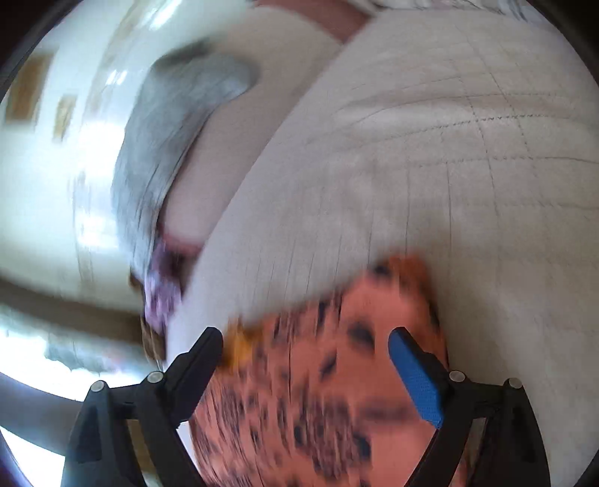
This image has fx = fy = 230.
<question>the depth at pixel <140, 323>?</question>
<answer>Estimated at 113.2 cm.</answer>
<question>the depth at pixel <425, 371>?</question>
<answer>Estimated at 7.1 cm.</answer>
<question>the depth at pixel <274, 279>?</question>
<answer>Estimated at 25.9 cm.</answer>
<question>the depth at pixel <451, 236>?</question>
<answer>Estimated at 11.9 cm.</answer>
<question>the depth at pixel <219, 407>?</question>
<answer>Estimated at 27.6 cm.</answer>
<question>the depth at pixel <499, 274>?</question>
<answer>Estimated at 9.3 cm.</answer>
<question>How far is it from pixel <451, 236> over to pixel <140, 323>?</question>
<answer>153.4 cm</answer>
<question>Depth to pixel <220, 396>, please.</question>
<answer>Roughly 28.2 cm from the viewpoint.</answer>
